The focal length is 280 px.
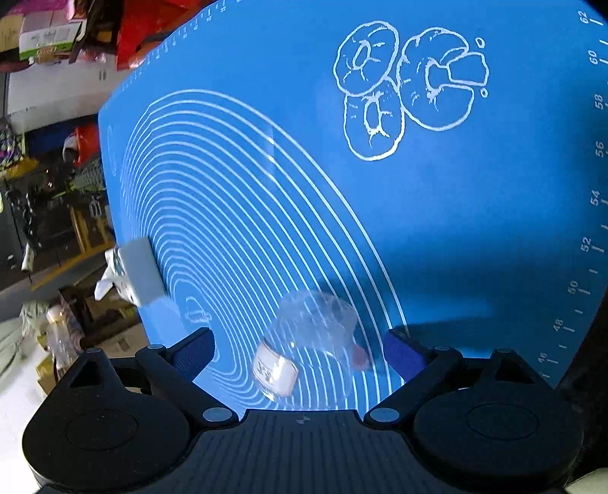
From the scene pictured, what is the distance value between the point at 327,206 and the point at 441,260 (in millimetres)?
58

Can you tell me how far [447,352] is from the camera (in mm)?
86

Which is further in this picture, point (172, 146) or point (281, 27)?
point (172, 146)

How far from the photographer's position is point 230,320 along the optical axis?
24.5 centimetres

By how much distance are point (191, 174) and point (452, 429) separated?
22.2 centimetres

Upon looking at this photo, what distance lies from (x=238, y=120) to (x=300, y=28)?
0.218ft

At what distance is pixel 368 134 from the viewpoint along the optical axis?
10.4cm

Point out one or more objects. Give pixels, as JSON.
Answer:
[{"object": "cup", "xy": [311, 342]}]

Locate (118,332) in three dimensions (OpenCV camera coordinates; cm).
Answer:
(-88.5, 30.6, 112.7)

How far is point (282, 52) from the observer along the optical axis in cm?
11.1

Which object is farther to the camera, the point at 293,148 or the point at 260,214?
the point at 260,214

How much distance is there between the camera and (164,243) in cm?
28.7

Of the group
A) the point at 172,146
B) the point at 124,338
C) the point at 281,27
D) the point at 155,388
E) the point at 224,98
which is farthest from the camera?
the point at 124,338

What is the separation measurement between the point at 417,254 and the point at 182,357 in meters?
0.10

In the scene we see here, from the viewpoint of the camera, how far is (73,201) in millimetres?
1069

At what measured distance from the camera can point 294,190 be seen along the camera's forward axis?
14.1 cm

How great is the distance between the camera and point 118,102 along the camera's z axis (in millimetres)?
270

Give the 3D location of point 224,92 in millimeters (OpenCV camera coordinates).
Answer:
(-49, -108, 146)
